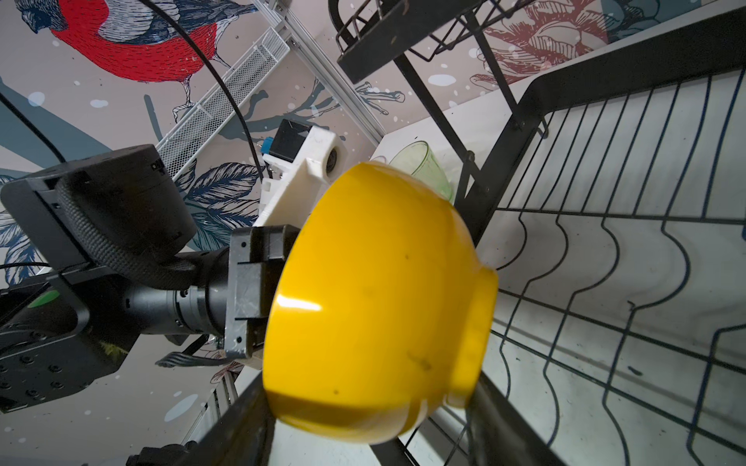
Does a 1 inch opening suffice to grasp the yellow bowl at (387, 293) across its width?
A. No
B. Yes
A
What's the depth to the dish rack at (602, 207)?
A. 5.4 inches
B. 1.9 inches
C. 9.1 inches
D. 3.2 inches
C
